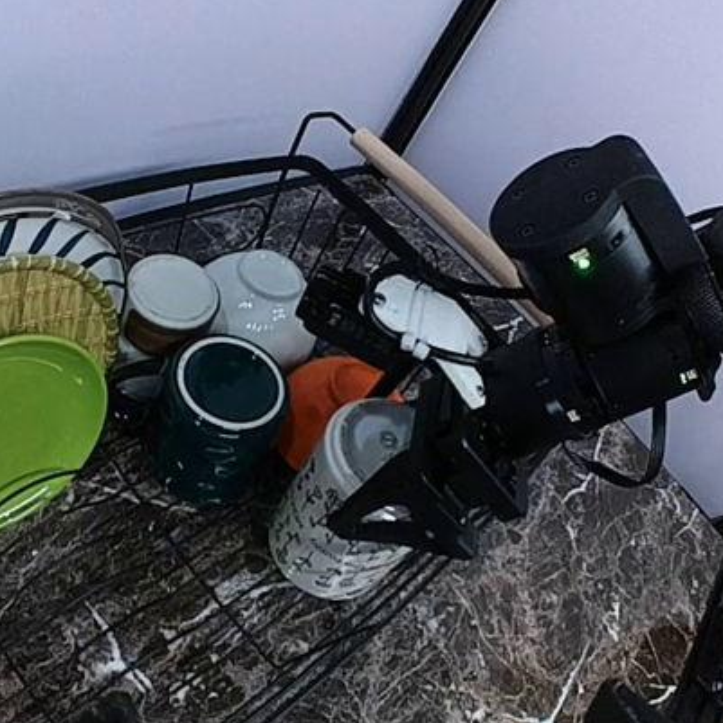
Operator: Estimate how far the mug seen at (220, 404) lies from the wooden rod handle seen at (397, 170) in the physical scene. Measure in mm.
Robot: 227 millimeters.
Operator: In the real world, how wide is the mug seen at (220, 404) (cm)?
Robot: 7.7 centimeters.
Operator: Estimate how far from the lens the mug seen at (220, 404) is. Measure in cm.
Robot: 36.2 centimeters.
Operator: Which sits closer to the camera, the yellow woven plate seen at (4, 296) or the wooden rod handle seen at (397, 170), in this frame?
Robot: The yellow woven plate.
